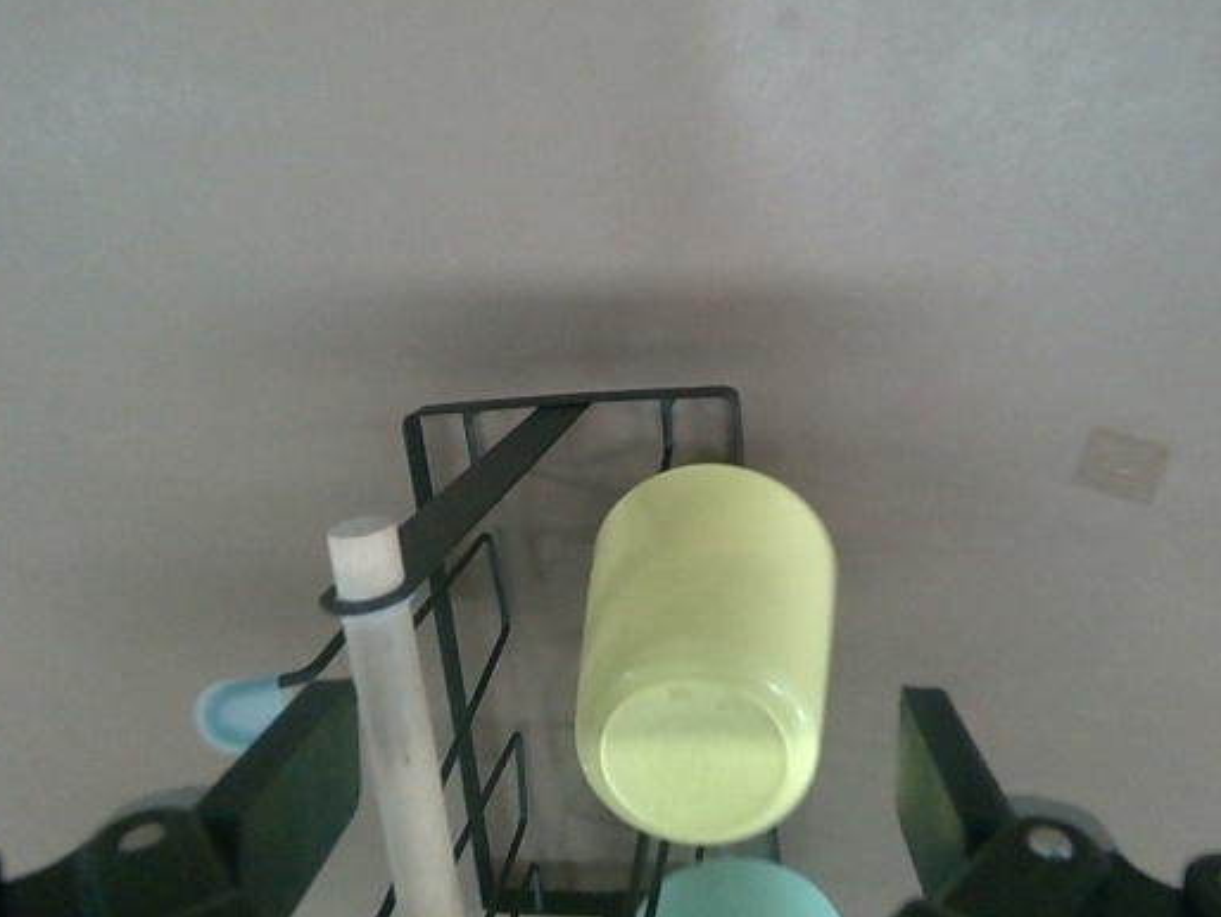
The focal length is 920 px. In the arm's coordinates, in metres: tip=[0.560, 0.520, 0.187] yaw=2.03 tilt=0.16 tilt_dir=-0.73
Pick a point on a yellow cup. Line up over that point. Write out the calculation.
Yellow cup: pixel (709, 604)
Where the gripper would land: (663, 637)
Gap right in the image ~ 0.008 m
Gap up in the image ~ 0.003 m
Image right, in the arm's axes = (cos(yaw), sin(yaw)) = (cos(2.03), sin(2.03)) = (-0.443, 0.896)
Image up, in the arm's axes = (-sin(yaw), cos(yaw)) = (-0.896, -0.443)
Move = gap right * image right + gap up * image up = 0.008 * (-0.443, 0.896) + 0.003 * (-0.896, -0.443) = (-0.006, 0.006) m
New position = tip + move = (0.560, 0.520) + (-0.006, 0.006) = (0.554, 0.526) m
Distance to move = sqrt((-0.006)**2 + 0.006**2) = 0.008 m
Lined up before the move (within 0.02 m)? 0.008 < 0.02, so yes
